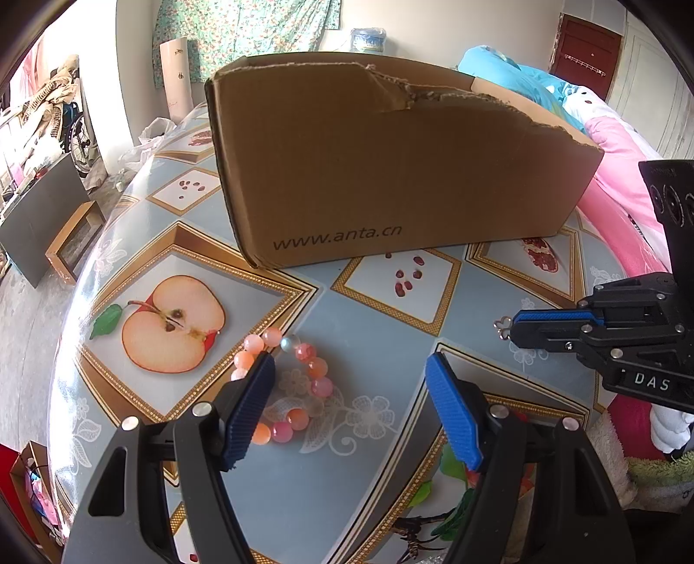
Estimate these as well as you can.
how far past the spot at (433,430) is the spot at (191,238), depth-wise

59 mm

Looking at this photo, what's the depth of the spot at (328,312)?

145 mm

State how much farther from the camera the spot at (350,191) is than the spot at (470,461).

64 mm

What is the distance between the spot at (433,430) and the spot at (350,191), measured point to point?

124 mm

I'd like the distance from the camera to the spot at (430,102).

91 mm

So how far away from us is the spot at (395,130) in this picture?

101 mm

